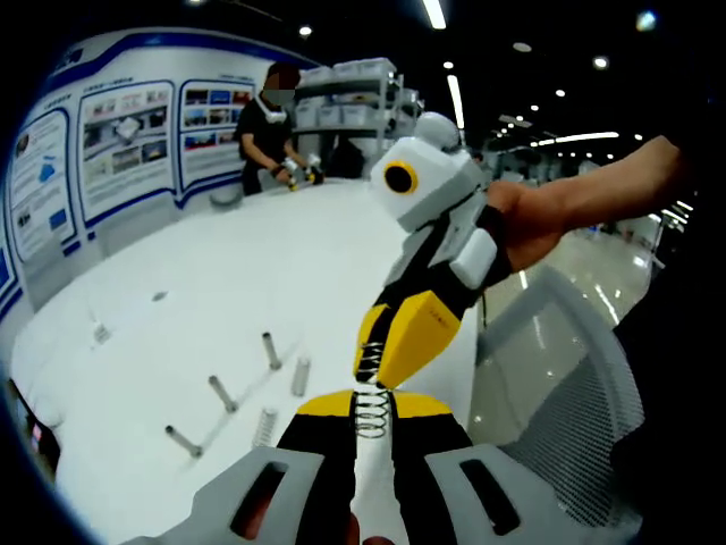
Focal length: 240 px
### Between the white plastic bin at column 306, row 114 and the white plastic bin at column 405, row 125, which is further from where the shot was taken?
The white plastic bin at column 405, row 125

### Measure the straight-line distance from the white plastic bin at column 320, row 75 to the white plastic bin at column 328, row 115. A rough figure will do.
Roughly 20 inches

